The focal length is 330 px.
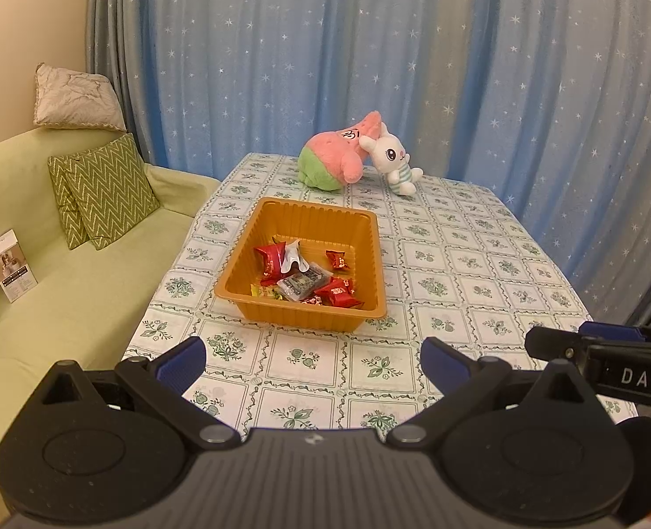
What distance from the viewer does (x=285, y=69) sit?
0.984 m

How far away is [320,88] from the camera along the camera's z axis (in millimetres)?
1048

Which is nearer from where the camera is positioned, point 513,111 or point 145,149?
point 513,111

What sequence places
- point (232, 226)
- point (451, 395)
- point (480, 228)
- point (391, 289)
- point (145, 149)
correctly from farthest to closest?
1. point (145, 149)
2. point (480, 228)
3. point (232, 226)
4. point (391, 289)
5. point (451, 395)

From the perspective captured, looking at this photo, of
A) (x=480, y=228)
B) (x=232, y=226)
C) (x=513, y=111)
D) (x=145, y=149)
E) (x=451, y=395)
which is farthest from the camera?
(x=145, y=149)

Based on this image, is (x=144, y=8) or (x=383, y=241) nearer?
(x=383, y=241)

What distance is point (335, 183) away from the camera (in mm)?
753

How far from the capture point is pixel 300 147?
1.149 m

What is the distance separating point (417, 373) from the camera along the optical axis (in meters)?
0.400

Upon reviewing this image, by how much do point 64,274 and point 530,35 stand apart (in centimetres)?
172.2

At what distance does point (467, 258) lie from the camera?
2.060 ft

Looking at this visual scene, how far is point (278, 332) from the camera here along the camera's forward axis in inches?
16.93

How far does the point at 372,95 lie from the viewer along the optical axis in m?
0.969

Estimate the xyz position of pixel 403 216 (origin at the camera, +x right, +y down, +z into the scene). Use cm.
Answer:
(17.8, -10.8, 72.8)

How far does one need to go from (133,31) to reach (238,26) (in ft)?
1.702

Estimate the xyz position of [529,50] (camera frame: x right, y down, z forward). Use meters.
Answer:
(0.637, -0.651, 0.701)

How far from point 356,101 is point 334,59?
18.4 cm

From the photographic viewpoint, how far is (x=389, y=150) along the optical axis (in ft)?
2.479

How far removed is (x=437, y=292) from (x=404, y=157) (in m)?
0.407

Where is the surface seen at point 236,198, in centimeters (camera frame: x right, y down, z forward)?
(-19.9, -14.9, 71.1)

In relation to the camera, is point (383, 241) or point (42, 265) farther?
point (42, 265)

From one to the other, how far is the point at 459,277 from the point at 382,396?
0.303m

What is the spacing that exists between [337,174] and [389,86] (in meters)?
0.469
